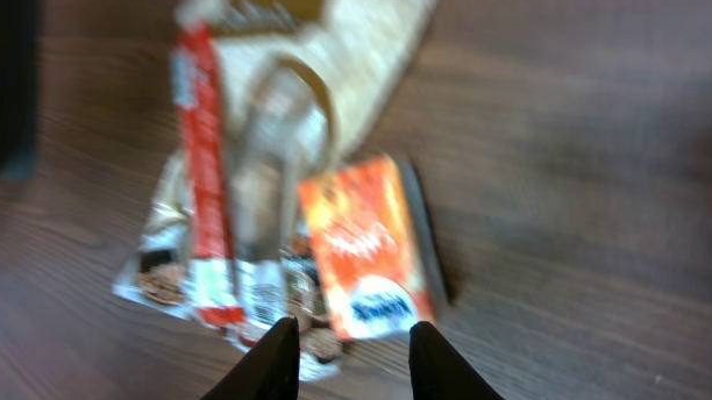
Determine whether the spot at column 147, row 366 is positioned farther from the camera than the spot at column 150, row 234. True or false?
true
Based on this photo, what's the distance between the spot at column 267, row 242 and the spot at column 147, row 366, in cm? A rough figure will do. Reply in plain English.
About 20 cm, straight-line.
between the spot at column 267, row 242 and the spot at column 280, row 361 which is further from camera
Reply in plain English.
It would be the spot at column 267, row 242.
